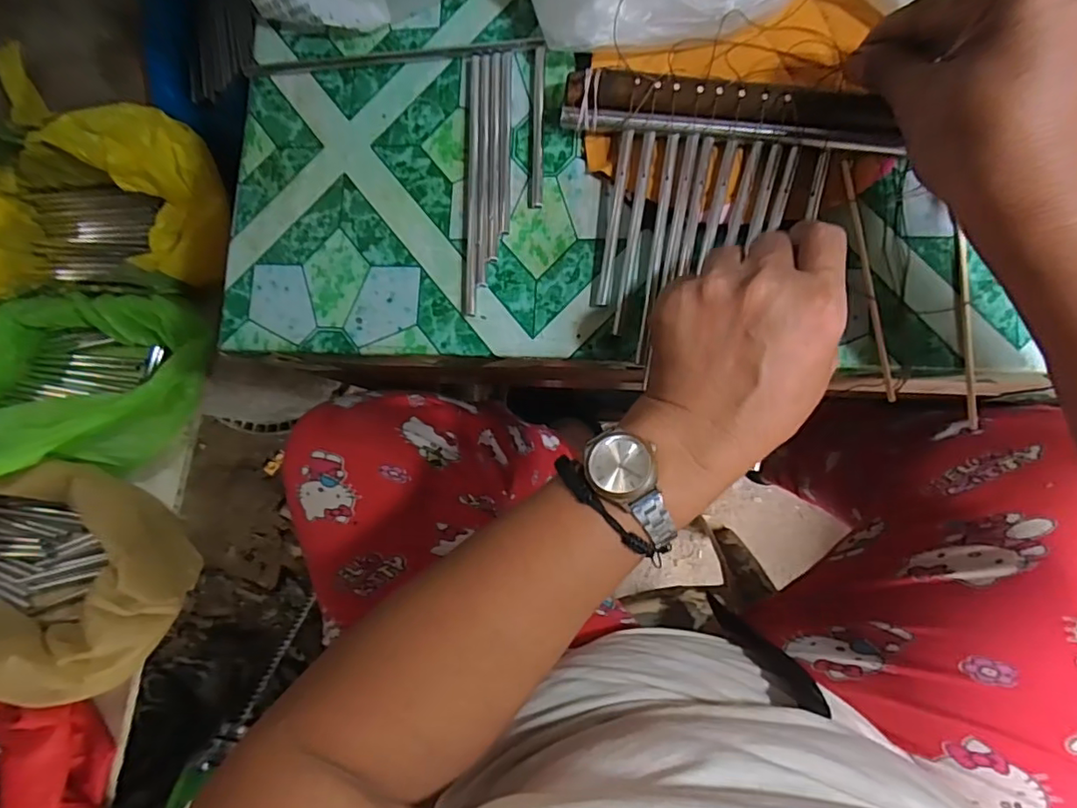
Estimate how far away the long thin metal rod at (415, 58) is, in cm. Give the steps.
Edges: (250, 69), (545, 45)
Actual span ≈ 18.5 cm
Span in the image = √((545 - 250)² + (69 - 45)²) = 296 px
Focal length ≈ 560 px
Distance = focal length · actual span / span in the image = 560 · 18.5 / 296 = 35.0 cm
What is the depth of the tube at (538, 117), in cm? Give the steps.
Edges: (540, 44), (536, 208)
Actual span ≈ 9.7 cm
Span in the image = √((540 - 536)² + (208 - 44)²) = 164 px
Distance = focal length · actual span / span in the image = 560 · 9.7 / 164 = 33.1 cm
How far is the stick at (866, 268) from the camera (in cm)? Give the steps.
Edges: (844, 157), (891, 402)
Actual span ≈ 13.1 cm
Span in the image = √((891 - 844)² + (402 - 157)²) = 249 px
Distance = focal length · actual span / span in the image = 560 · 13.1 / 249 = 29.5 cm
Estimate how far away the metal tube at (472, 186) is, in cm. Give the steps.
Edges: (475, 56), (470, 315)
Actual span ≈ 15.3 cm
Span in the image = √((475 - 470)² + (315 - 56)²) = 259 px
Distance = focal length · actual span / span in the image = 560 · 15.3 / 259 = 33.1 cm
